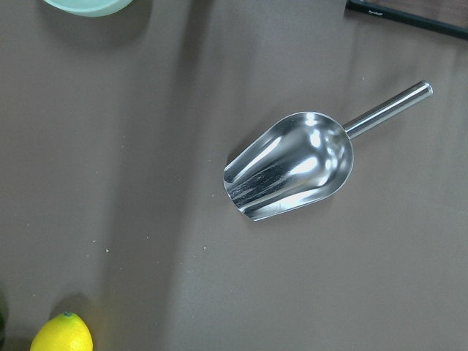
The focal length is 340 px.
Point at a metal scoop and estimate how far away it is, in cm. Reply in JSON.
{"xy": [300, 162], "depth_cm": 37.1}
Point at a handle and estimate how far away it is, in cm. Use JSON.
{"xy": [421, 91], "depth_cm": 34.3}
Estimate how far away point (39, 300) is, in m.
0.412
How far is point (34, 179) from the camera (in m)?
0.404
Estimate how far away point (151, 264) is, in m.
0.409
